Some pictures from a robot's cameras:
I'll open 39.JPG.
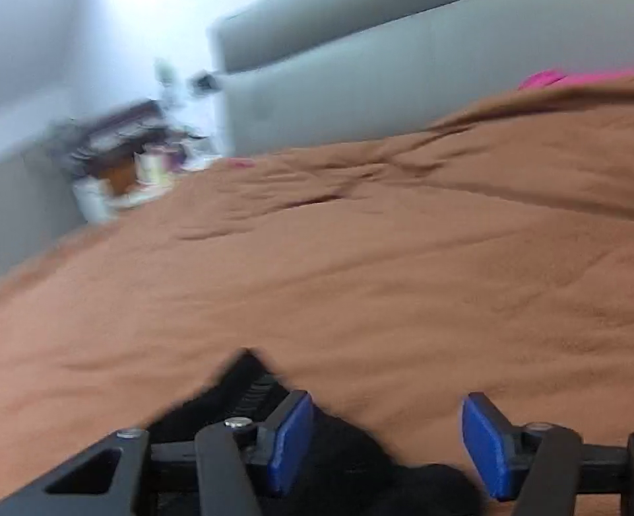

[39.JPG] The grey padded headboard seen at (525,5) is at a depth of 28.5 inches.
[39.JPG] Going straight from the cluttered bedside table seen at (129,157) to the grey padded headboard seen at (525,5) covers 70.9 inches.
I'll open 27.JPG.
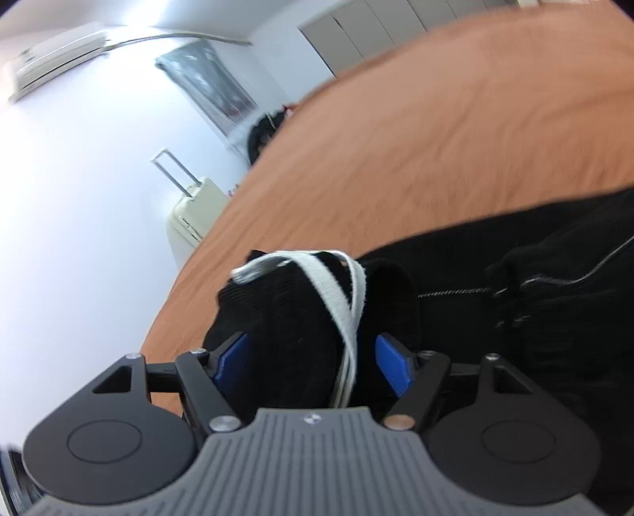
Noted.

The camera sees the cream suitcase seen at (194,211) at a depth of 65.8 inches.
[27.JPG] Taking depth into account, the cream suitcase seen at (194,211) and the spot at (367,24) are 107.4 inches apart.
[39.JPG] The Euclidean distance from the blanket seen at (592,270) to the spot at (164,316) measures 15.9 inches.
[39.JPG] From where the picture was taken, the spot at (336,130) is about 43.3 inches away.
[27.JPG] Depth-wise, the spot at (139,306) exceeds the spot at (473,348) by 49.8 inches.
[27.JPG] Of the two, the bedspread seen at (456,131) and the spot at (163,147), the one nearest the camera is the bedspread seen at (456,131).
